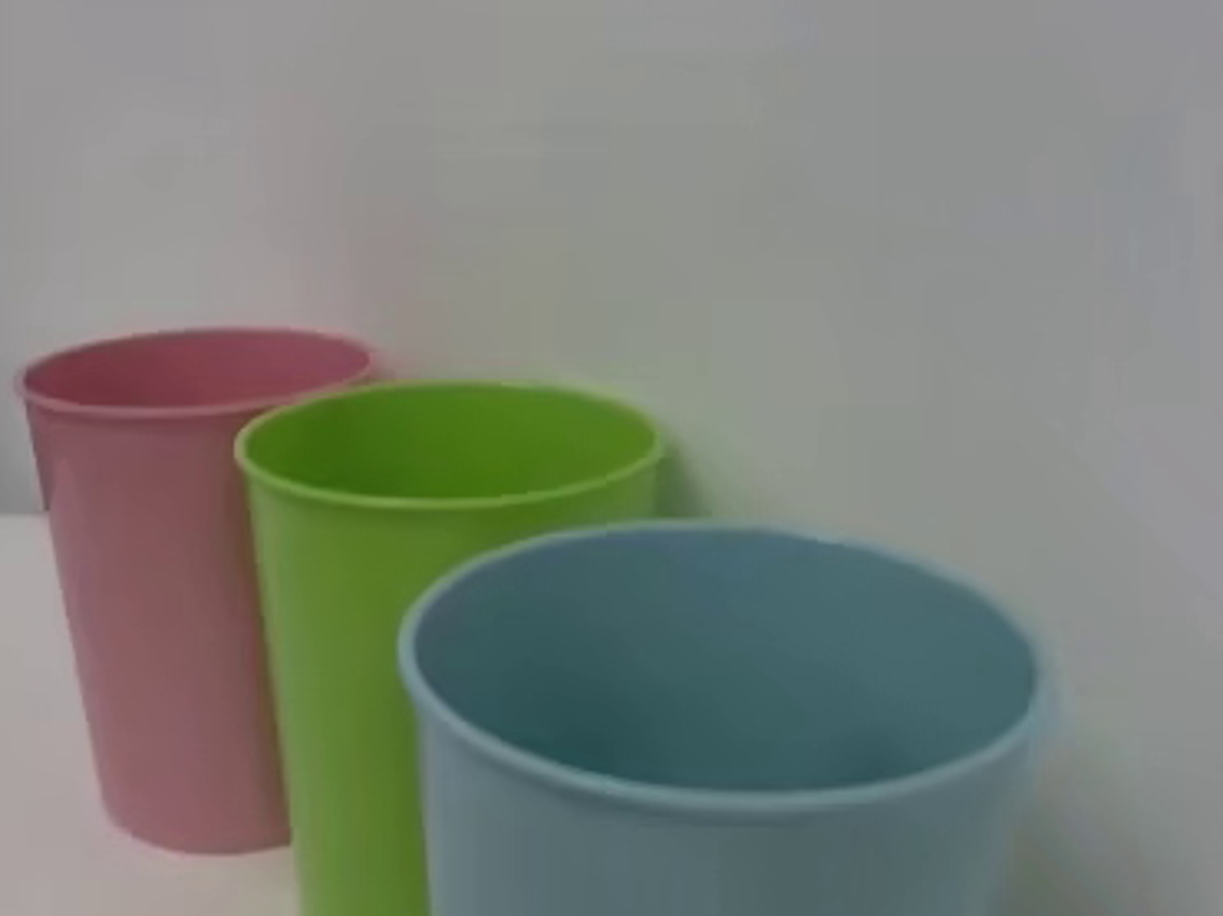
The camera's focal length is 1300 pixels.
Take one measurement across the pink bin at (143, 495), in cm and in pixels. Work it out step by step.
Actual span ~ 26.5 cm
Opposite edges: (196, 331), (196, 851)
Apparent span = 851 - 331 = 520 px
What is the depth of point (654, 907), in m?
0.280
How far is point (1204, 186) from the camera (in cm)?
35.8
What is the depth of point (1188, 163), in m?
0.359
